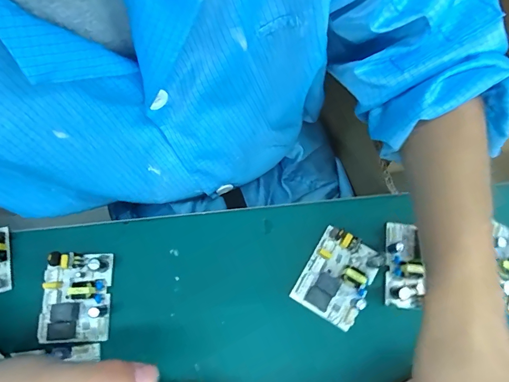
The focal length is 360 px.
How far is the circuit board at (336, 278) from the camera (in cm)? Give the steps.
Edge pixels: (359, 238), (316, 314)
Actual size ≈ 8.3 cm
Size in the image = √((359 - 316)² + (314 - 238)²) = 87 px
Distance from the camera = focal length × actual size / size in the image = 360 × 8.3 / 87 = 34.3 cm
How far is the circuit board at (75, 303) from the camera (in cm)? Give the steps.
Edge pixels: (74, 252), (74, 342)
Actual size ≈ 8.4 cm
Size in the image = 342 - 252 = 90 px
Distance from the camera = focal length × actual size / size in the image = 360 × 8.4 / 90 = 33.6 cm
